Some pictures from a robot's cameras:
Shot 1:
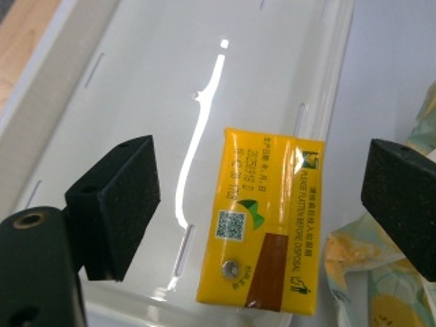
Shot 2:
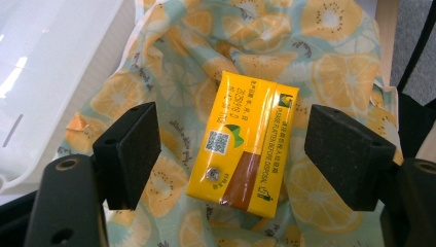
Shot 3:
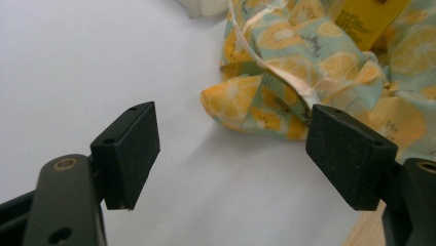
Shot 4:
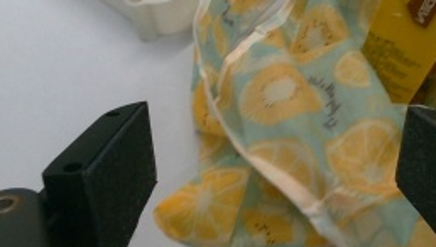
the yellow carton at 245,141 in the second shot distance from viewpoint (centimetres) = 10.3
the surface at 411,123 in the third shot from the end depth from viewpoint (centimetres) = 32.4
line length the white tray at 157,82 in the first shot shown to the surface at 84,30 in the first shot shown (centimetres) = 7.3
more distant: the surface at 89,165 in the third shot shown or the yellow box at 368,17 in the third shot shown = yellow box at 368,17 in the third shot shown
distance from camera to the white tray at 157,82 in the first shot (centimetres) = 24.7
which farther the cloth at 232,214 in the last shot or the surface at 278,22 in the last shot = surface at 278,22 in the last shot
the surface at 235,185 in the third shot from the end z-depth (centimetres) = 9.7
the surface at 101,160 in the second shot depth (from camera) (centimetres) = 7.3
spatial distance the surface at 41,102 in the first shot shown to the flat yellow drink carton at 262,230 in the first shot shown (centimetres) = 20.4
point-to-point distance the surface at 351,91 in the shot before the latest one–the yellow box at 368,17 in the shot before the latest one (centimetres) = 10.6
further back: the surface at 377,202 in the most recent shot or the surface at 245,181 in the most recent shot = surface at 245,181 in the most recent shot
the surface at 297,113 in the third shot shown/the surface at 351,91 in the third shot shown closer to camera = surface at 351,91 in the third shot shown
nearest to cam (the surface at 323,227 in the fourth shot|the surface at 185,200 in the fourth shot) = surface at 323,227 in the fourth shot
